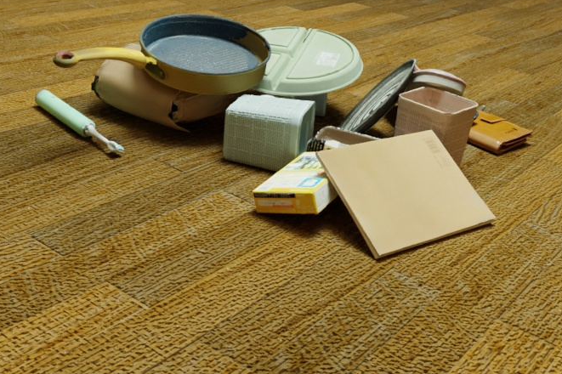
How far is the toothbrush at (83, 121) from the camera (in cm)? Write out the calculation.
Edge pixels: (37, 93), (122, 154)
Actual size across the line of sight ≈ 15.2 cm
Size in pixels = √((122 − 37)² + (154 − 93)²) = 105 px
Focal length ≈ 780 px
Depth = focal length × actual size ÷ size in pixels = 780 × 15.2 ÷ 105 = 112.9 cm
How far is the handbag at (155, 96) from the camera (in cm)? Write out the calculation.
Edge pixels: (95, 74), (222, 112)
Actual size across the line of sight ≈ 20.5 cm
Size in pixels = √((222 − 95)² + (112 − 74)²) = 133 px
Depth = focal length × actual size ÷ size in pixels = 780 × 20.5 ÷ 133 = 120.2 cm
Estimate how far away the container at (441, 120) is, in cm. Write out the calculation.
Edge pixels: (396, 110), (469, 133)
Actual size across the line of sight ≈ 11.1 cm
Size in pixels = √((469 − 396)² + (133 − 110)²) = 77 px
Depth = focal length × actual size ÷ size in pixels = 780 × 11.1 ÷ 77 = 112.4 cm
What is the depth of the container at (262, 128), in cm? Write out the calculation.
Edge pixels: (223, 131), (314, 131)
Actual size across the line of sight ≈ 12.8 cm
Size in pixels = 314 − 223 = 91 px
Depth = focal length × actual size ÷ size in pixels = 780 × 12.8 ÷ 91 = 109.7 cm
